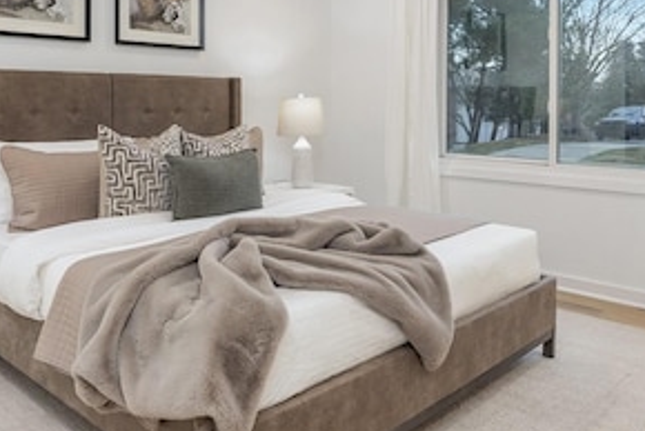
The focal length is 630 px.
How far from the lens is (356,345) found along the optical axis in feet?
6.65

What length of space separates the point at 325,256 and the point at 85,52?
224 centimetres

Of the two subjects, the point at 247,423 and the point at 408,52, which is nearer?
the point at 247,423

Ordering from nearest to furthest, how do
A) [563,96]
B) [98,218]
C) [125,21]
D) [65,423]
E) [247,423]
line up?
[247,423], [65,423], [98,218], [125,21], [563,96]

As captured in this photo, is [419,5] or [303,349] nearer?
[303,349]

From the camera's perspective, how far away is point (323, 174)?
213 inches

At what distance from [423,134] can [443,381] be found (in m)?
2.58

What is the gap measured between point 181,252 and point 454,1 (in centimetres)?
358

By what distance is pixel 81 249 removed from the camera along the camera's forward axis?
2291 millimetres

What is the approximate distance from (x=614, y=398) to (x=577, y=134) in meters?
2.01

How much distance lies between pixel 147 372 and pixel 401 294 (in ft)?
2.83

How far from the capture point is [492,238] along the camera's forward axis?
294cm

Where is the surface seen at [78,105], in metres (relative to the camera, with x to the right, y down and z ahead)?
(-1.41, -0.63, 3.40)

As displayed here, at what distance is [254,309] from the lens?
66.2 inches

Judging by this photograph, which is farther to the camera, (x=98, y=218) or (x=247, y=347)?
(x=98, y=218)

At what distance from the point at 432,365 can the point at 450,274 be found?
15.2 inches

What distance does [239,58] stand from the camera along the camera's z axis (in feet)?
14.9

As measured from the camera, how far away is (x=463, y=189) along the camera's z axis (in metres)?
4.79

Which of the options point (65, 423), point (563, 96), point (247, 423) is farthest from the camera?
point (563, 96)

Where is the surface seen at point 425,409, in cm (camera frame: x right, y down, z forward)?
(33, 65, 239)

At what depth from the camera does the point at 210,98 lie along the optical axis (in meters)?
4.18

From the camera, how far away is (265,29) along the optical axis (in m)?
4.70

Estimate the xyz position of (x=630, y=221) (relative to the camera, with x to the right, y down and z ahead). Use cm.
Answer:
(177, -1, 417)
